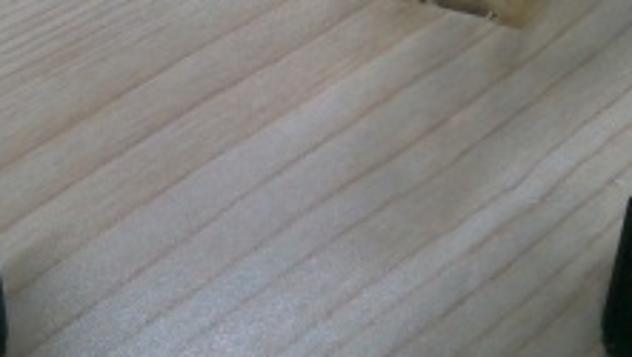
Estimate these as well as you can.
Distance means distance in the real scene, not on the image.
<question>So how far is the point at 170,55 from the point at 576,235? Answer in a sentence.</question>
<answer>The distance of the point at 170,55 from the point at 576,235 is about 7.8 centimeters.</answer>
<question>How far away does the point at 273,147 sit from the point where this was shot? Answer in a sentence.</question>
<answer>The distance between the lens and the point at 273,147 is 10.9 centimeters.</answer>
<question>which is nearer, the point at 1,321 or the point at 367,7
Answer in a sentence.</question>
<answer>Of the point at 1,321 and the point at 367,7, nearest the camera position is the point at 1,321.</answer>
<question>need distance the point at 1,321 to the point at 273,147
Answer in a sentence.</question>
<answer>The estimated distance from the point at 273,147 to the point at 1,321 is 5.2 centimeters.</answer>
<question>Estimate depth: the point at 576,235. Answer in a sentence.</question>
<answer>The distance from the camera to the point at 576,235 is 10.8 centimeters.</answer>
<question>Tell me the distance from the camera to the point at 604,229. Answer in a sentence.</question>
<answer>Measured from the camera, the point at 604,229 is 10.9 centimeters away.</answer>
